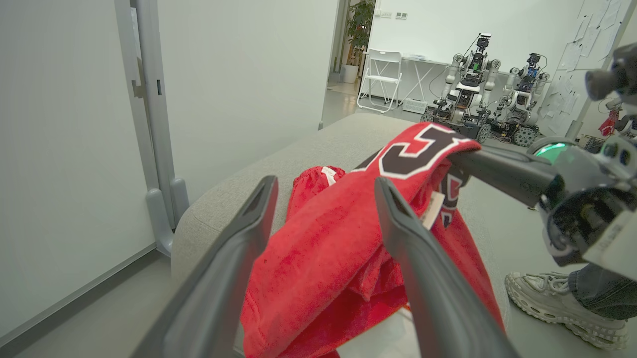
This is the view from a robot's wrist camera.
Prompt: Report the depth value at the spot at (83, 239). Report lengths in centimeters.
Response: 51.5

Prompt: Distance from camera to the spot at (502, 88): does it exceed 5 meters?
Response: Nope.

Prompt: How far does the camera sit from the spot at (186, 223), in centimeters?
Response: 41.6

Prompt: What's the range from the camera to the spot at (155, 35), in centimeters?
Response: 50.9

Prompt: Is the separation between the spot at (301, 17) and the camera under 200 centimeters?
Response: Yep.

